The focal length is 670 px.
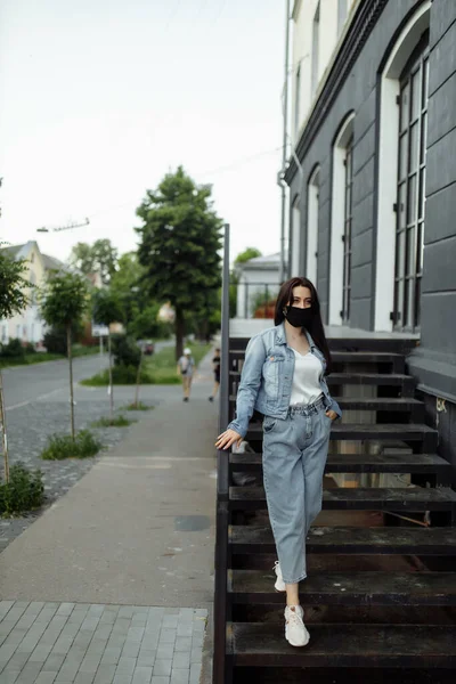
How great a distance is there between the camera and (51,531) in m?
6.52

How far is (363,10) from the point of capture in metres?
8.66

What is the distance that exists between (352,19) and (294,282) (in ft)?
22.9

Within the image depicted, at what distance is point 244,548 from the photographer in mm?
4238

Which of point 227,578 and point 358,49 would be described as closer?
point 227,578

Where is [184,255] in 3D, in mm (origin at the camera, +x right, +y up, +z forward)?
(-2251, 4414, 34219)

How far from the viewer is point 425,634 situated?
376cm

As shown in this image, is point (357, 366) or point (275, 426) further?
point (357, 366)

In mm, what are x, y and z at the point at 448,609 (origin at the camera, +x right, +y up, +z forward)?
(1356, -1643, 4102)

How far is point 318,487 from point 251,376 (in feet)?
2.40

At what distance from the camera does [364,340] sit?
644cm

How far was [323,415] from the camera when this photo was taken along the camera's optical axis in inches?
148

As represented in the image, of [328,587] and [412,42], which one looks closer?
[328,587]

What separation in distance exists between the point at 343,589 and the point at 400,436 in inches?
66.9

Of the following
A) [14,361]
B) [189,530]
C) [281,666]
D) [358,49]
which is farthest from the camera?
[14,361]

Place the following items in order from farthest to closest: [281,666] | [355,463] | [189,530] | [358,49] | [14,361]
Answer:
[14,361] → [358,49] → [189,530] → [355,463] → [281,666]

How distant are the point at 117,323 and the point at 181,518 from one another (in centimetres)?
1431

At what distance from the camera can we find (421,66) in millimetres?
7105

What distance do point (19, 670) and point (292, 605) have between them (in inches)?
63.6

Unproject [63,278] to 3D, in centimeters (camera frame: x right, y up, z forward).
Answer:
(-293, 113, 1188)

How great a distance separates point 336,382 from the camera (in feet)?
19.6

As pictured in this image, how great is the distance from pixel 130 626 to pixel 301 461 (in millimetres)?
1772

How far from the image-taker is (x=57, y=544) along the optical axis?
614cm
